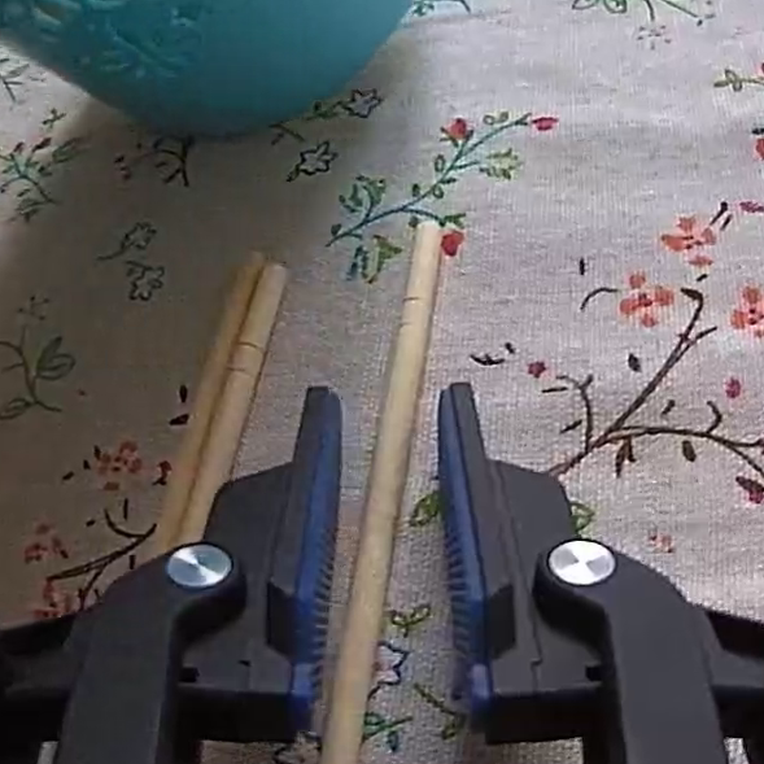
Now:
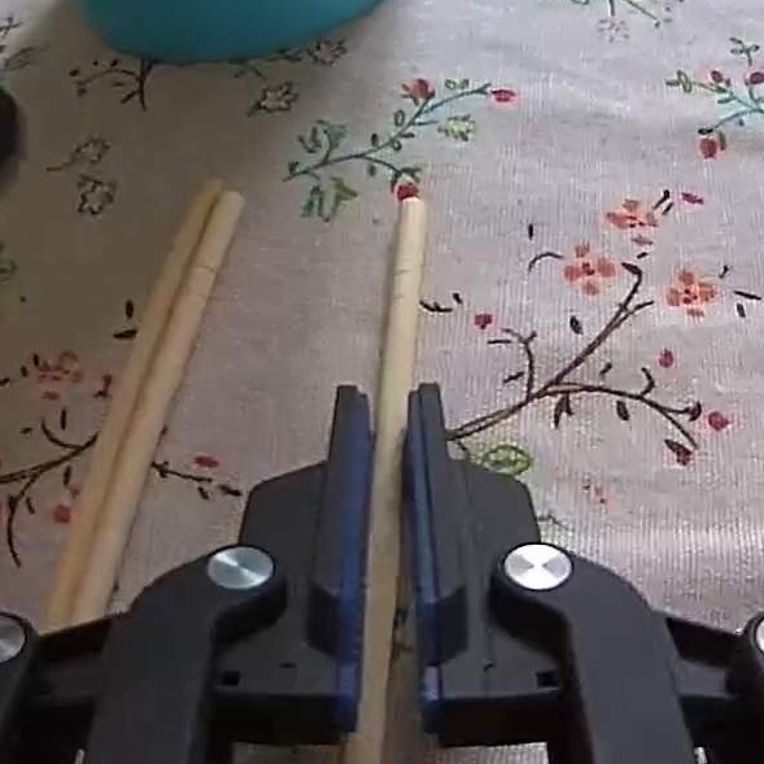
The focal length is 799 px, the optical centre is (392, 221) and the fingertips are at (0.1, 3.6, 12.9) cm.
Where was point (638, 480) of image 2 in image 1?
[708, 524]
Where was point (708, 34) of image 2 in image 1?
[754, 24]
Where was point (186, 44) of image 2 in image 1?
[219, 117]
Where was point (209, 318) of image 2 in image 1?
[259, 396]
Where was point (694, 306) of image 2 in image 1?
[761, 326]
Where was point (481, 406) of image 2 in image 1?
[538, 459]
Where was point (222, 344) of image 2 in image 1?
[273, 421]
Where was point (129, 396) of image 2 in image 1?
[184, 481]
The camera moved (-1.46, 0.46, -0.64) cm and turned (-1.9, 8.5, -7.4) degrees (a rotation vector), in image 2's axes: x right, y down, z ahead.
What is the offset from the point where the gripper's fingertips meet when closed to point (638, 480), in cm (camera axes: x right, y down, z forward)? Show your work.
In image 1: (708, 524)
Lens distortion: too large to triangulate
Depth ≈ 11.9 cm
Right of the camera ≈ 3.9 cm
Down from the camera ≈ 4.2 cm
Offset = (right, down, depth) - fingertips = (3.9, 4.2, 11.9) - (0.1, 3.6, 12.9) = (3.8, 0.6, -1.0) cm
If I closed now, would that point be between the fingertips? maybe
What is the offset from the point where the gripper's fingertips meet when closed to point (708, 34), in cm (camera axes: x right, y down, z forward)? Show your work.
In image 1: (754, 24)
Lens distortion: too large to triangulate
Depth ≈ 18.4 cm
Right of the camera ≈ 7.9 cm
Down from the camera ≈ -4.7 cm
Offset = (right, down, depth) - fingertips = (7.9, -4.7, 18.4) - (0.1, 3.6, 12.9) = (7.8, -8.3, 5.5) cm
If I closed now, would that point be between the fingertips? no
